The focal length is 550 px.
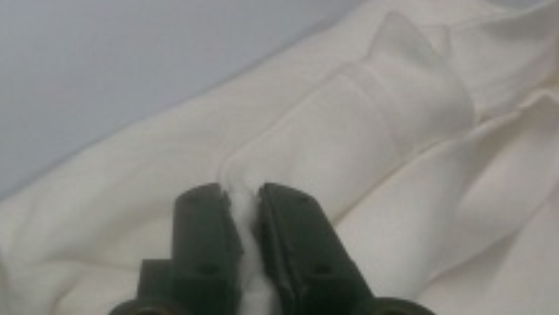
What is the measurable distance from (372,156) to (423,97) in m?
0.029

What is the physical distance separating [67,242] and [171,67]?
12.0 cm

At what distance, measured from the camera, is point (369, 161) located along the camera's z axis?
0.578 ft

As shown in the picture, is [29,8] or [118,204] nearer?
[118,204]

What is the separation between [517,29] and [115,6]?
0.573 feet

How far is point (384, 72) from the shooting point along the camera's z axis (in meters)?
0.194

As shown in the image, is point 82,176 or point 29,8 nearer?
point 82,176

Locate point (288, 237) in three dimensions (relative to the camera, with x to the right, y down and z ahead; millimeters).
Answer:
(1, 13, 92)

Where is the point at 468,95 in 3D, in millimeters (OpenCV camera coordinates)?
(62, -20, 199)

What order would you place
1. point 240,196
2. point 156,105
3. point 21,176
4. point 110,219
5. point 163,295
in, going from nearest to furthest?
1. point 163,295
2. point 240,196
3. point 110,219
4. point 21,176
5. point 156,105

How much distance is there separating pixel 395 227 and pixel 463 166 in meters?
0.042

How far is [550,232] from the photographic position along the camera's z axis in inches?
10.94

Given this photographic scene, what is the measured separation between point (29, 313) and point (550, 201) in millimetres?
253

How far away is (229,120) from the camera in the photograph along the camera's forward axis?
0.211 metres

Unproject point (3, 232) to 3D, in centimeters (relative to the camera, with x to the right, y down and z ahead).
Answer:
(-8.2, 2.2, 15.3)

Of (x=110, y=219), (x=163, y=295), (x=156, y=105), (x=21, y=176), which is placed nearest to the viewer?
(x=163, y=295)

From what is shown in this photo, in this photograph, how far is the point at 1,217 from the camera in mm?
157

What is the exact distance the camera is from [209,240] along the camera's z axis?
0.291 feet

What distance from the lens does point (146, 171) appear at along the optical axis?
0.179 metres

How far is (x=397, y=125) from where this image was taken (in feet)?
0.603

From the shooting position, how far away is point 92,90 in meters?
0.226

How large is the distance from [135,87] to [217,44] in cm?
5.8

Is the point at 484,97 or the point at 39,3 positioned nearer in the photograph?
the point at 484,97
